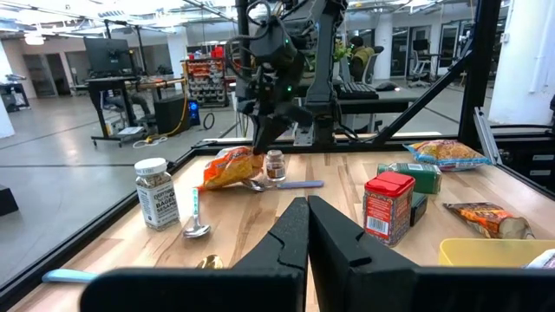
Operator: Should someone push the light-blue handle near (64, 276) leftward, as the camera sees it, to bring it within the gripper's reach?
Robot: No
Operator: Suppose the lid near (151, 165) gets flicked horizontally so it crosses the whole picture before leaving. Does it go right or left?
Robot: Right
Operator: A box must be placed so both the light-blue handle and the lid are to its left in the image. Which one should it sit just beside, the light-blue handle or the lid?
Robot: The lid
